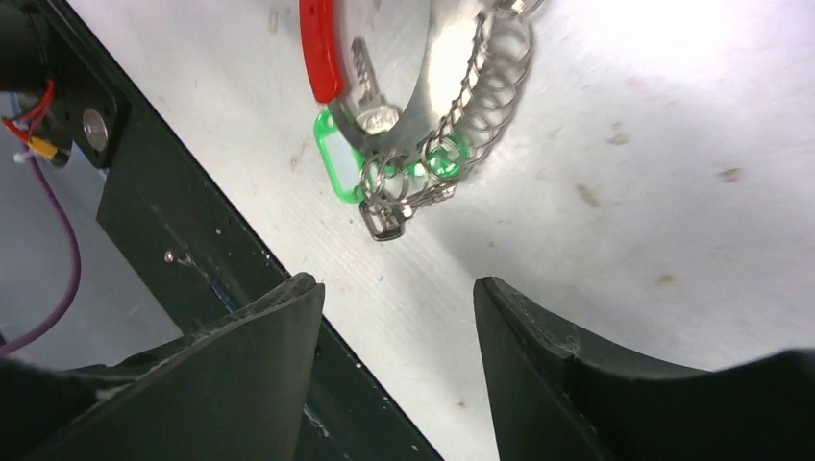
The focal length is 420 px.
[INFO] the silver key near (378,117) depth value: 19.7 cm
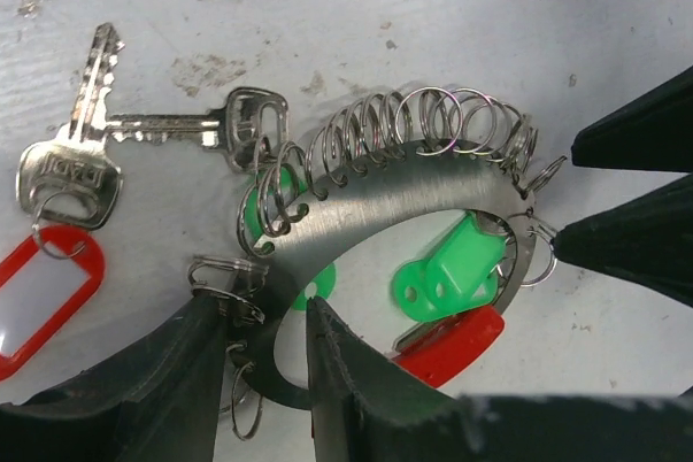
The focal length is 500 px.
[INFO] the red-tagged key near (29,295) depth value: 12.9 cm
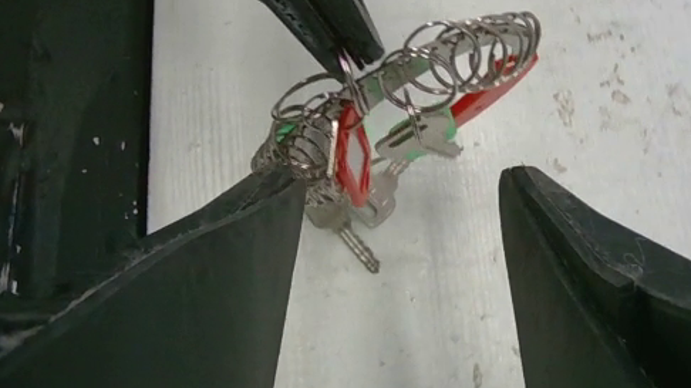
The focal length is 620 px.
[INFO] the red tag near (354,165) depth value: 18.0 cm
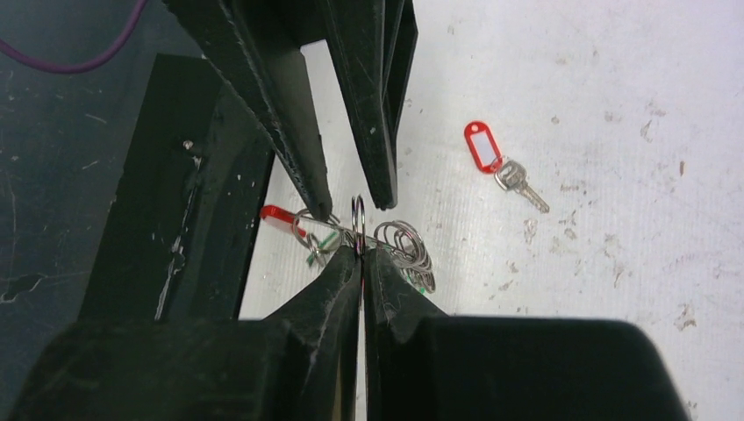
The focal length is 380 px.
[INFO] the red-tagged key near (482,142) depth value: 32.9 cm
